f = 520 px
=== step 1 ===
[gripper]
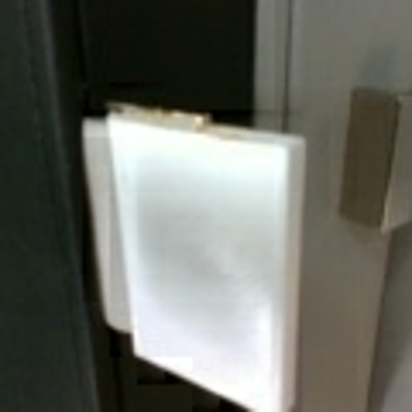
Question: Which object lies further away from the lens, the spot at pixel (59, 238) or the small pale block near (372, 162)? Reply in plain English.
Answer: The small pale block near (372, 162) is deeper.

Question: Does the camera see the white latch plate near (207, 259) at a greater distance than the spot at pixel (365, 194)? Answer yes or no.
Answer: no

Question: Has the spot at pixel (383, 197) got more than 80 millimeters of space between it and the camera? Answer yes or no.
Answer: yes

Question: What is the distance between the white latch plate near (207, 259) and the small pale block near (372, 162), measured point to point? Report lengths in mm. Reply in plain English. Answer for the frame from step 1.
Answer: They're about 72 millimeters apart.

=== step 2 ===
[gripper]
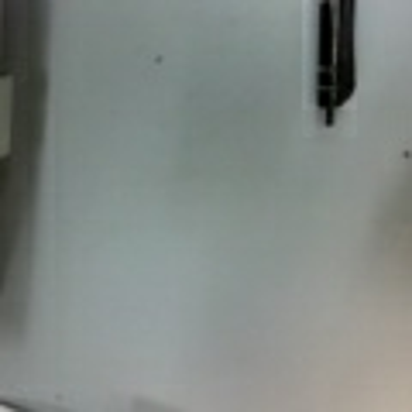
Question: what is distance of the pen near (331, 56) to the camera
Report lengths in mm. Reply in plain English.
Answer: Roughly 227 millimeters from the viewpoint.

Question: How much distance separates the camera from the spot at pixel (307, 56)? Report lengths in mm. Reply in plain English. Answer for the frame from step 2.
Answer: Close to 233 millimeters.

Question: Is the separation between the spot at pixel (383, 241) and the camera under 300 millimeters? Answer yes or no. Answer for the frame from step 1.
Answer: yes

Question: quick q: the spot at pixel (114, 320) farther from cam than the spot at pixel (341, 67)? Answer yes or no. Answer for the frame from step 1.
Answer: no

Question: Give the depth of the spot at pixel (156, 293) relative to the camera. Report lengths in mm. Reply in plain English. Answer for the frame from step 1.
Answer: That's 86 millimeters.

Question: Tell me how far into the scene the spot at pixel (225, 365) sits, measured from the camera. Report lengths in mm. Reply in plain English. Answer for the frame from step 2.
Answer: It's 302 millimeters away.

